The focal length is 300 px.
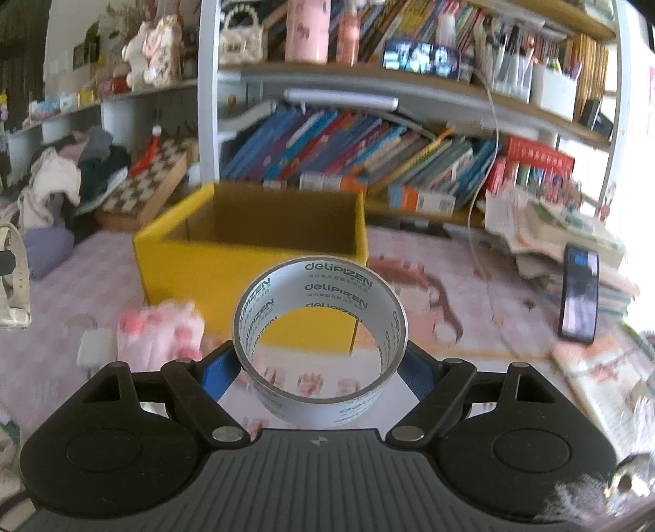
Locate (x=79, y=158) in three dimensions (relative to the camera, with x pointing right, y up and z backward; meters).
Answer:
(-0.563, 0.269, -0.529)

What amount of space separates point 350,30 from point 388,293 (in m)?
0.57

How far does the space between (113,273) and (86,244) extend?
16.8cm

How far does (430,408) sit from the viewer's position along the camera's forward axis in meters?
0.07

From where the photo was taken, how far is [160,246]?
0.27m

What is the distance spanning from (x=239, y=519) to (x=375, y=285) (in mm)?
120

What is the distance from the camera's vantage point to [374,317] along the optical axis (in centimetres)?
15.2

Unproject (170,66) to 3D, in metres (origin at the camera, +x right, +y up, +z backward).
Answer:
(-0.339, 0.481, -0.535)

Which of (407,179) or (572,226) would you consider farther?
(407,179)

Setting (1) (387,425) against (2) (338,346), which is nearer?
(1) (387,425)

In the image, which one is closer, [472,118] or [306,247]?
[306,247]

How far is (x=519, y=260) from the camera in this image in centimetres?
46.2

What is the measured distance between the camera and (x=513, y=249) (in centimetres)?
41.7

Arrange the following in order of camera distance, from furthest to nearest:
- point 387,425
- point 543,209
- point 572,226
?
1. point 543,209
2. point 572,226
3. point 387,425

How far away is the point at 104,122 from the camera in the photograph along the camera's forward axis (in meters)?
0.67

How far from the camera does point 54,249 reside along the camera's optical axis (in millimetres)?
408

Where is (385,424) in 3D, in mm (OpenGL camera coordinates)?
(62, -139, -250)

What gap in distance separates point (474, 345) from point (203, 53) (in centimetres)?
71.7

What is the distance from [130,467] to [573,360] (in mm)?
463

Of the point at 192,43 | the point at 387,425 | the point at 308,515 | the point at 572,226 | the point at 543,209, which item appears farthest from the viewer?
the point at 192,43

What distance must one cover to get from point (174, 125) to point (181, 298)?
838mm

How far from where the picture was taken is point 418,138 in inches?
23.58

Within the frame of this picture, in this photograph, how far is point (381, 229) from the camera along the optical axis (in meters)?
0.62
